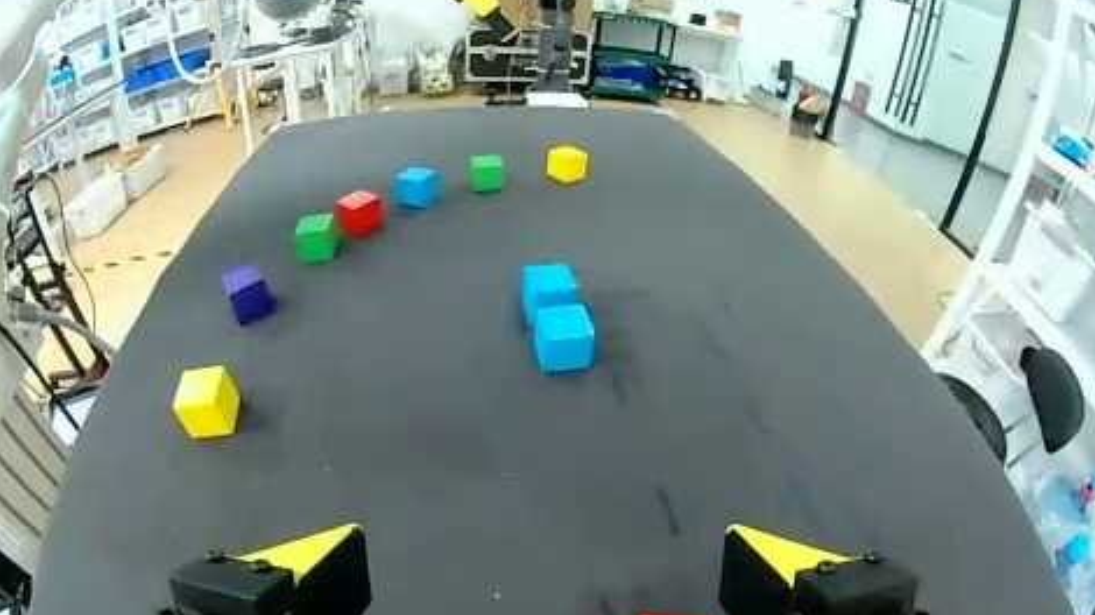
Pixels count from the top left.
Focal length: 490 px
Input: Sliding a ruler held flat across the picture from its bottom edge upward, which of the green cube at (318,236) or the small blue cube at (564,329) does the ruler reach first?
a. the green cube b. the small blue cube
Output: b. the small blue cube
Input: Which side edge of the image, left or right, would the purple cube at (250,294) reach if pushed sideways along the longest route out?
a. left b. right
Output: b. right
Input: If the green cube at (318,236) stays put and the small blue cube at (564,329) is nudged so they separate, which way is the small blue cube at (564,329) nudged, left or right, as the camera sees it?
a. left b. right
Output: b. right
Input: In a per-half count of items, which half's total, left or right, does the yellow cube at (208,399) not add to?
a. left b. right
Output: b. right
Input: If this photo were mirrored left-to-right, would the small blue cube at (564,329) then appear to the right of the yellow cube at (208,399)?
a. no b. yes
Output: a. no
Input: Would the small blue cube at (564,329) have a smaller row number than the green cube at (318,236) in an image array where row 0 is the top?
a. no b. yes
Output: a. no
